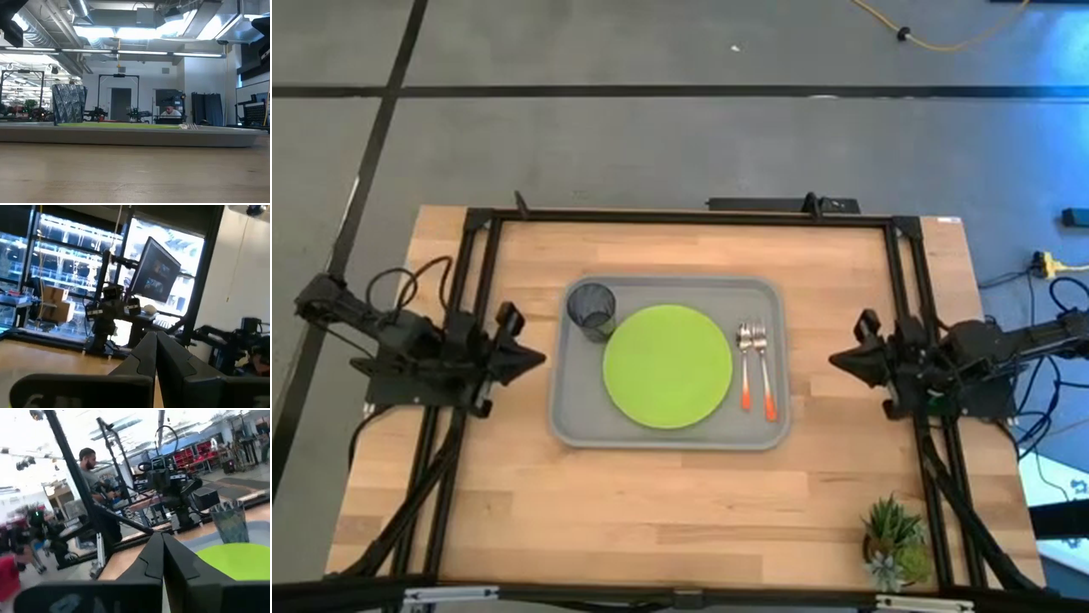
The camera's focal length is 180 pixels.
The distance between the camera and the plate at [247, 562] comes out to 38.6 cm.
The distance between the camera and point [209, 433] comes out to 527.6 cm.
The distance between the camera and the cup at [230, 523] comes out to 46.4 cm.
